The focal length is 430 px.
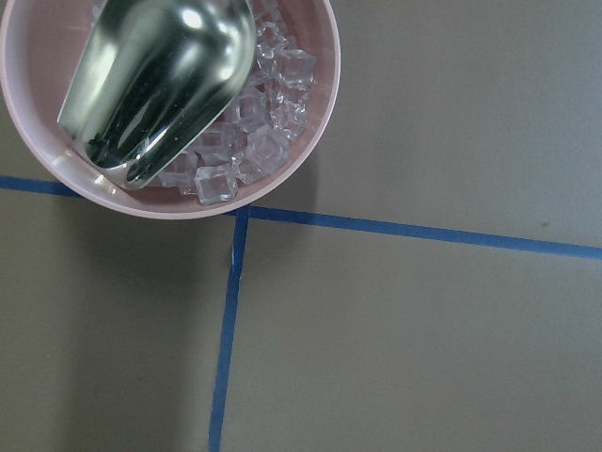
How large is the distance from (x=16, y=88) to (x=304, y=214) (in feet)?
0.70

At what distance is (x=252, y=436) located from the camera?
1.136 ft

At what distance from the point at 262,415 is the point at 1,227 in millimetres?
252

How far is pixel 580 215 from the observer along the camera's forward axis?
0.39 meters

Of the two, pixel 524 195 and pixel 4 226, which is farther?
pixel 524 195

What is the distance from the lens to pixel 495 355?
0.37 meters

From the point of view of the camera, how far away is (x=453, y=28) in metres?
0.38

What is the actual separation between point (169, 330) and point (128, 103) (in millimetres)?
175

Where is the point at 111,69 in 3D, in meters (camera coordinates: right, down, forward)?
(-0.120, -0.098, 0.274)

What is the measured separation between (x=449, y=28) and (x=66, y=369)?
424mm

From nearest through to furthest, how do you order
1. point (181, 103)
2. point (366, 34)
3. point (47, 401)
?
point (181, 103) → point (47, 401) → point (366, 34)

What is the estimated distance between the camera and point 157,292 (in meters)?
0.34

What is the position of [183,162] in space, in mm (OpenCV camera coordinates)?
(-83, -43, 304)

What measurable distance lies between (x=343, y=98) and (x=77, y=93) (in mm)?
202

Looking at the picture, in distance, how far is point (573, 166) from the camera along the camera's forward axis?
0.39m

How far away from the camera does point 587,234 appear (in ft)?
1.27

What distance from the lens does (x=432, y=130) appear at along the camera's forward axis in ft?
1.23

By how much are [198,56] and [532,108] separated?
29.3cm

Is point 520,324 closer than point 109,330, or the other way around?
point 109,330

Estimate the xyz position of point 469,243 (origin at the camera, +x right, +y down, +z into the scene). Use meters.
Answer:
(0.144, 0.016, 0.374)

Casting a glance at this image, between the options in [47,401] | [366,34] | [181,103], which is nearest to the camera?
[181,103]

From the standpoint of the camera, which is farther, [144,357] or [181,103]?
[144,357]

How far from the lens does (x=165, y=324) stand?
344 millimetres
